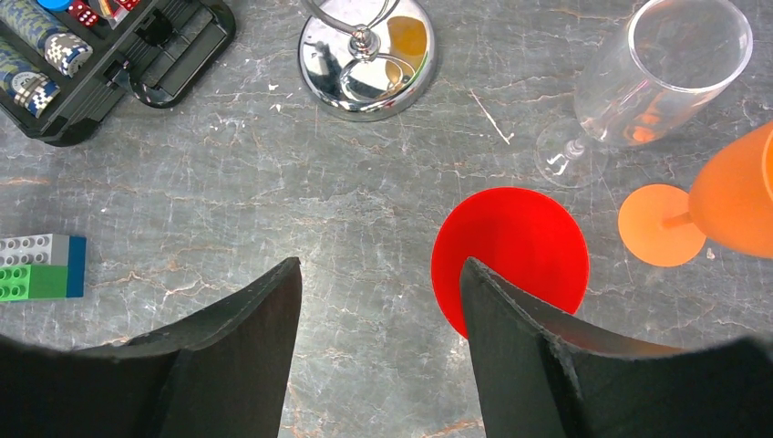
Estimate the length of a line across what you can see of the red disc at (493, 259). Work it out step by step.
Real size ≈ 8.0 cm
Endpoints: (431, 273), (584, 239)
Apparent size = √((584 − 431)² + (273 − 239)²) = 157 px
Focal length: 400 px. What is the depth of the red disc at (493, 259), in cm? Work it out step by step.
Distance = focal length × real size / apparent size = 400 × 8.0 / 157 = 20.4 cm
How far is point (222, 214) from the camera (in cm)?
40.7
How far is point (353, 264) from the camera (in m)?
0.38
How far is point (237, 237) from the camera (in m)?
0.40
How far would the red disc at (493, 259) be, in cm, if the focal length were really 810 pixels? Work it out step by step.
Distance = focal length × real size / apparent size = 810 × 8.0 / 157 = 41.3 cm
